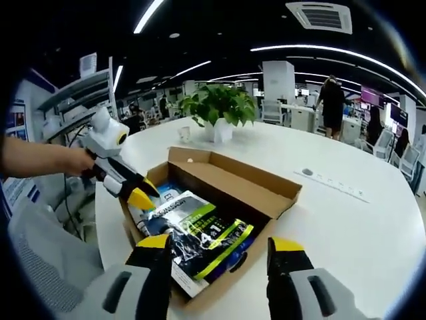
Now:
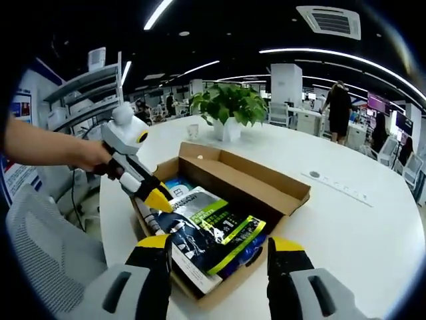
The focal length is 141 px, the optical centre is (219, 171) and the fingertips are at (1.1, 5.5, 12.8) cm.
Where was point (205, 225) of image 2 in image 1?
[193, 230]
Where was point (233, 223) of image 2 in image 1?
[221, 227]
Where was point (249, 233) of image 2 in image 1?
[236, 237]
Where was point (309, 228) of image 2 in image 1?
[302, 228]
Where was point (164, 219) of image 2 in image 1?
[153, 225]
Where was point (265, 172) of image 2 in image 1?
[256, 172]
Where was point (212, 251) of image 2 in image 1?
[199, 256]
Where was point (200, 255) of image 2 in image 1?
[188, 260]
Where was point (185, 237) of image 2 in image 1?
[173, 243]
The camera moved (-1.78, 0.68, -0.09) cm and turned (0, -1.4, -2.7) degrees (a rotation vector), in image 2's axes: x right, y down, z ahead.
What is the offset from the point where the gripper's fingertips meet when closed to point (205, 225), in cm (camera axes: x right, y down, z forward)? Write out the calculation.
Match in image 1: (193, 230)
Lens distortion: too large to triangulate
Depth by eye ≈ 19.3 cm
Right of the camera ≈ -1.9 cm
Down from the camera ≈ 7.8 cm
From the fingertips = (right, down, depth) − fingertips = (-1.9, 7.8, 19.3) − (1.1, 5.5, 12.8) = (-3.0, 2.3, 6.5) cm
Between the fingers? no
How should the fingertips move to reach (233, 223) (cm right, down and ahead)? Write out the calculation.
Match in image 1: (221, 227)
Lens distortion: too large to triangulate
Depth by eye ≈ 19.8 cm
Right of the camera ≈ 2.2 cm
Down from the camera ≈ 7.6 cm
From the fingertips = (right, down, depth) − fingertips = (2.2, 7.6, 19.8) − (1.1, 5.5, 12.8) = (1.1, 2.1, 7.0) cm
Between the fingers? no
